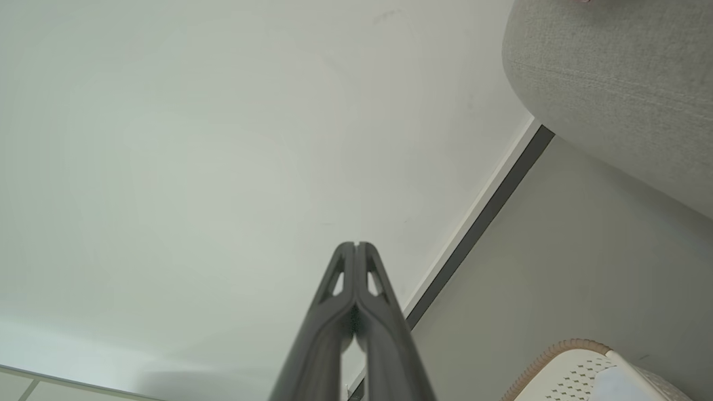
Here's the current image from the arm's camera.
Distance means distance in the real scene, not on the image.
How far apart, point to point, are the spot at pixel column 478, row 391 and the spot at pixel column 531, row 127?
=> 55.8 cm
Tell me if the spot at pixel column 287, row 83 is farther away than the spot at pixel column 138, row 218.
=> no
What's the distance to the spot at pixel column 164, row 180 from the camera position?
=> 69.5 cm
